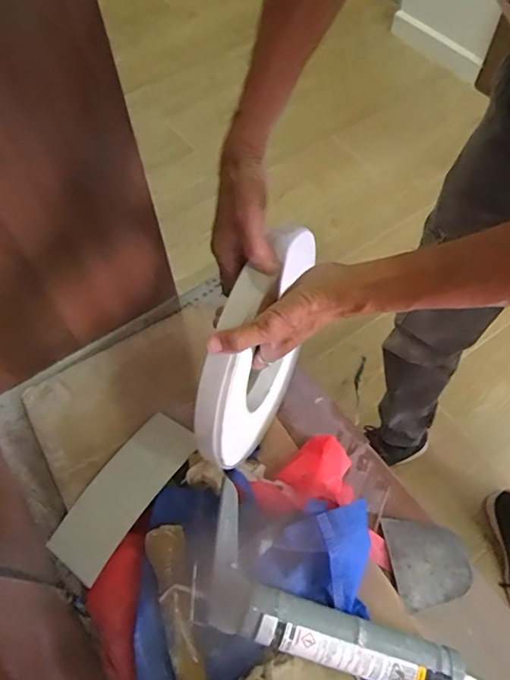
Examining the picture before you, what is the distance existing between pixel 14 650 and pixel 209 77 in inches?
76.80

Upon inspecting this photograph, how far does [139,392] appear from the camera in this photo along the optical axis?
0.719m

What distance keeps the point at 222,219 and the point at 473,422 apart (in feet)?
2.958

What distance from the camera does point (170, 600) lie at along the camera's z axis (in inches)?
20.97

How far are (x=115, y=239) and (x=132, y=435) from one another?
0.876ft

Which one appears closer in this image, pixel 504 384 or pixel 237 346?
pixel 237 346

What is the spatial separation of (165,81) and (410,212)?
108.0 cm

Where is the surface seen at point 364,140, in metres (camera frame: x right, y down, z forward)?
(0.361, -0.657, 1.645)

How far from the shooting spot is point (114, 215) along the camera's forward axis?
2.023 feet

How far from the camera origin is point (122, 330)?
0.790 metres

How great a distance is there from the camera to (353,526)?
542 millimetres

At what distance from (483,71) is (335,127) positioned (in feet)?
1.844

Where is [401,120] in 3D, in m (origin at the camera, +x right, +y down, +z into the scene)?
(0.494, -0.739, 1.678)

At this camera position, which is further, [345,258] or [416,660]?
[345,258]

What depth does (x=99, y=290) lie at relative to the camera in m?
0.675

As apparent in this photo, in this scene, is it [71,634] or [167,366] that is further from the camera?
[167,366]

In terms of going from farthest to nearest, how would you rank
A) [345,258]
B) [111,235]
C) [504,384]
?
1. [345,258]
2. [504,384]
3. [111,235]

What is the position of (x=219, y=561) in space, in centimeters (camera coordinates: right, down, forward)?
(-3.7, 23.5, 53.0)

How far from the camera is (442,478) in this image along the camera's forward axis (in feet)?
3.506

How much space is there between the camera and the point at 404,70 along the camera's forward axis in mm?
1711

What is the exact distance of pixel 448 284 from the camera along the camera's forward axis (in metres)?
0.370

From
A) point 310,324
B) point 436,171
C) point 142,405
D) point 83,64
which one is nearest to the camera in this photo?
point 310,324

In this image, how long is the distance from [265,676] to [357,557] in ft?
0.490
